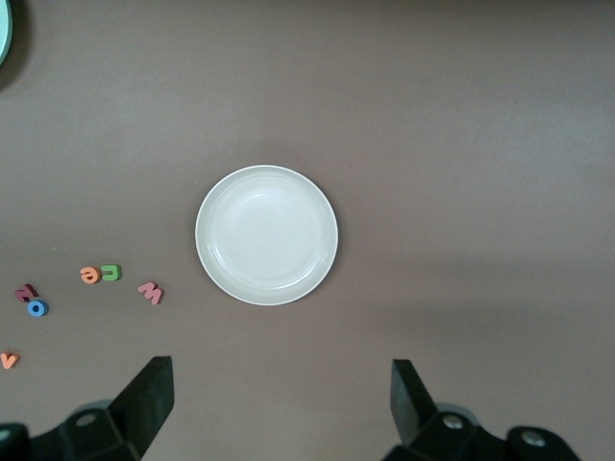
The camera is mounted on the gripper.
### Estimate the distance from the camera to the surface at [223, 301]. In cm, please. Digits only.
55.8

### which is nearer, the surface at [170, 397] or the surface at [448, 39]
surface at [170, 397]

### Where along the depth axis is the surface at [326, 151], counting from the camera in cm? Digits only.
52.0

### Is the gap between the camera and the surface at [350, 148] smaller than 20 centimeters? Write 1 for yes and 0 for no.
0

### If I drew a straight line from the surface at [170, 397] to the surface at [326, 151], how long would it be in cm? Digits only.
41.9

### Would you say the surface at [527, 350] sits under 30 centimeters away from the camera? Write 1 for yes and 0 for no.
0

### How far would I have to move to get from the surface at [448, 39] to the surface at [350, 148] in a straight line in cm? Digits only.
19.3

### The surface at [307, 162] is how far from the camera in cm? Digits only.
52.3

